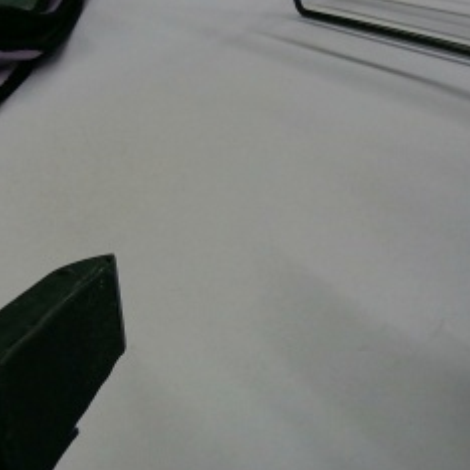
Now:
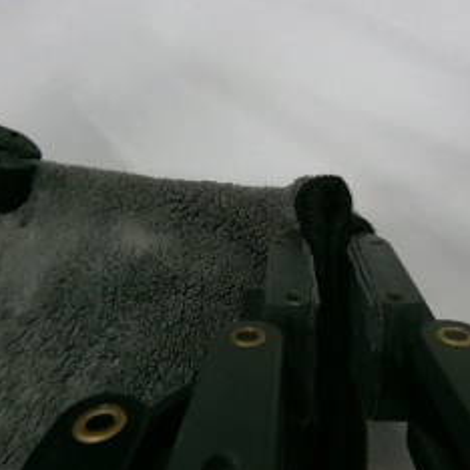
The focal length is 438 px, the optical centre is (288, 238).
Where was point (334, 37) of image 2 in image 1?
out of view
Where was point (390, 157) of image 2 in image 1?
[214, 20]
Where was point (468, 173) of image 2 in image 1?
[248, 19]
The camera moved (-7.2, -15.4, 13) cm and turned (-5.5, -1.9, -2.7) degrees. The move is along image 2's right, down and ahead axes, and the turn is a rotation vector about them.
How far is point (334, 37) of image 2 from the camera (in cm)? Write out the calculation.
In image 1: out of view, so can't triangulate
Depth by eye ≈ 20.8 cm
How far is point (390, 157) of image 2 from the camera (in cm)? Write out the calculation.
In image 1: (214, 20)
Lens distortion: small
Corrected for the turn = (214, 20) rotated by (5.5, 1.9, 2.7) degrees = (237, -37)
Parallax in y = -37 - 157 = -194 px
Pixels from centre = -37 - 238 = -275 px
Depth = (focal length × move down - pixels from centre × move ahead) / parallax = (438 × (-15.4) - (-275) × 13) / (-194) = (-6745.2 - (-3575)) / (-194) = -3170.2 / (-194) = 16.3 cm
